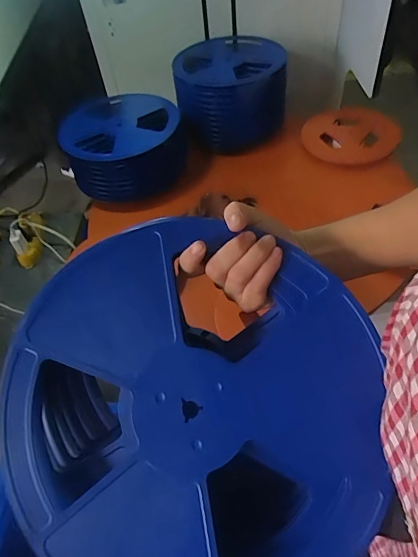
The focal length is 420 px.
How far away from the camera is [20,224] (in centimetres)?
109.5

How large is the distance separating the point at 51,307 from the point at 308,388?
0.234 m

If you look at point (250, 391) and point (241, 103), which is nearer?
point (250, 391)

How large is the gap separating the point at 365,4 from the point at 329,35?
28.3 cm

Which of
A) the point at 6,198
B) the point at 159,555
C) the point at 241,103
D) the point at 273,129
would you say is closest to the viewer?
the point at 159,555

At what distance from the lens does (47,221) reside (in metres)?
1.191

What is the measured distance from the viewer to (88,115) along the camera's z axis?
1.141 m

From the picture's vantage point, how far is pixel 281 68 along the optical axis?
3.564 ft

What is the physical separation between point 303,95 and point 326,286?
4.082 feet

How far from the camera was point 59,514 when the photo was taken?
34.4 centimetres

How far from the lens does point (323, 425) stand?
346 mm

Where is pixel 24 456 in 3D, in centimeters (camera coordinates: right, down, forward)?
(-15.9, 15.3, 36.5)

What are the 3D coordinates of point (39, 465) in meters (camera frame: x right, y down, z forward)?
(-0.144, 0.159, 0.361)

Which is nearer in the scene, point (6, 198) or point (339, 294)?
point (339, 294)

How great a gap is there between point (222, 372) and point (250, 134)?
98.4 cm

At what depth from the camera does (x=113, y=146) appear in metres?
1.052

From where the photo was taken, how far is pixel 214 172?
114.2cm

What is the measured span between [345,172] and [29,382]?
1.046m

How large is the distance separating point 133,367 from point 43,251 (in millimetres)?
833

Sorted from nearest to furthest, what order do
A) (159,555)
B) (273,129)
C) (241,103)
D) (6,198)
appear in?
(159,555)
(241,103)
(273,129)
(6,198)

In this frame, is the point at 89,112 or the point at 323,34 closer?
the point at 89,112

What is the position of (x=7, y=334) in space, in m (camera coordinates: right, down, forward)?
(-0.471, 0.132, 0.994)

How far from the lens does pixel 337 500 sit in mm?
330
